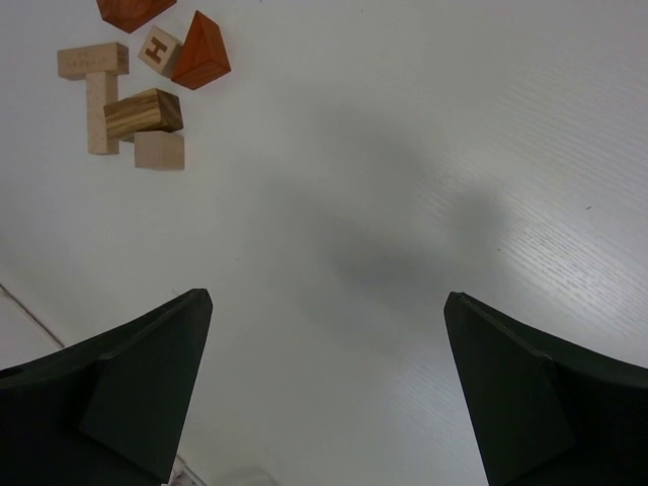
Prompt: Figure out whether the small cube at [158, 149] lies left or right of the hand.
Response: left

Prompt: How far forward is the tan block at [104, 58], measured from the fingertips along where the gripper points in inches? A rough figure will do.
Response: 11 inches

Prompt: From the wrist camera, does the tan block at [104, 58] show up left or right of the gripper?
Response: left

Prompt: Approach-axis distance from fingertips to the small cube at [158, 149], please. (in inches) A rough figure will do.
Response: 8 inches

